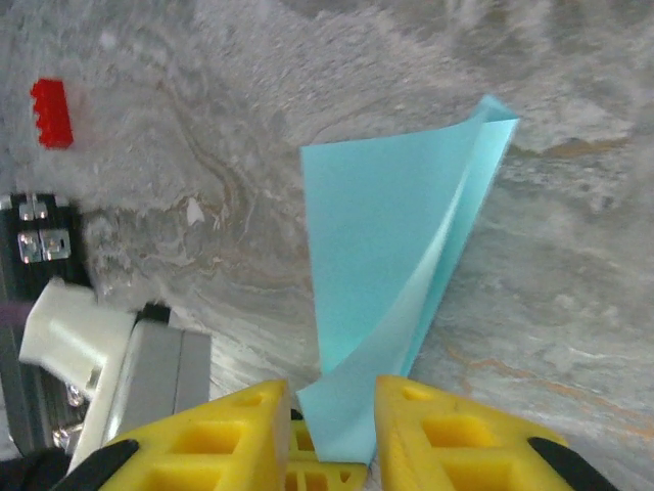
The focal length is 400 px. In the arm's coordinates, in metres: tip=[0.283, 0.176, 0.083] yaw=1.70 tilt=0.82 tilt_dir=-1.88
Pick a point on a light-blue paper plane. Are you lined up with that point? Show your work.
Light-blue paper plane: at (393, 202)
Spot straight below the gripper: (465, 326)
Offset right in the picture ≈ -0.030 m
Offset up in the picture ≈ 0.044 m
Picture right, in the arm's axes = (cos(yaw), sin(yaw)) = (cos(1.70), sin(1.70)) = (-0.129, 0.992)
Picture up, in the arm's axes = (-sin(yaw), cos(yaw)) = (-0.992, -0.129)
Move = offset right × picture right + offset up × picture up = -0.030 × (-0.129, 0.992) + 0.044 × (-0.992, -0.129) = (-0.040, -0.035) m
Target = tip + move = (0.283, 0.176) + (-0.040, -0.035) = (0.243, 0.141) m
Length of the move = √((-0.040)² + (-0.035)²) = 0.053 m
Lined up (within 0.02 m)? 0.053 ≥ 0.02, so no
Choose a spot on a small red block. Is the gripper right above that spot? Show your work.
Small red block: at (51, 107)
Spot straight below the gripper: (465, 326)
Offset right in the picture ≈ -0.421 m
Offset up in the picture ≈ 0.138 m
Picture right, in the arm's axes = (cos(yaw), sin(yaw)) = (cos(1.70), sin(1.70)) = (-0.129, 0.992)
Picture up, in the arm's axes = (-sin(yaw), cos(yaw)) = (-0.992, -0.129)
Move = offset right × picture right + offset up × picture up = -0.421 × (-0.129, 0.992) + 0.138 × (-0.992, -0.129) = (-0.083, -0.435) m
Target = tip + move = (0.283, 0.176) + (-0.083, -0.435) = (0.200, -0.259) m
Length of the move = √((-0.083)² + (-0.435)²) = 0.443 m
Lined up (within 0.02 m)? 0.443 ≥ 0.02, so no
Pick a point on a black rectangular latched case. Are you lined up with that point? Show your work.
Black rectangular latched case: at (42, 244)
Spot straight below the gripper: (465, 326)
Offset right in the picture ≈ -0.402 m
Offset up in the picture ≈ 0.005 m
Picture right, in the arm's axes = (cos(yaw), sin(yaw)) = (cos(1.70), sin(1.70)) = (-0.129, 0.992)
Picture up, in the arm's axes = (-sin(yaw), cos(yaw)) = (-0.992, -0.129)
Move = offset right × picture right + offset up × picture up = -0.402 × (-0.129, 0.992) + 0.005 × (-0.992, -0.129) = (0.047, -0.399) m
Target = tip + move = (0.283, 0.176) + (0.047, -0.399) = (0.330, -0.223) m
Length of the move = √(0.047² + (-0.399)²) = 0.402 m
Lined up (within 0.02 m)? 0.402 ≥ 0.02, so no
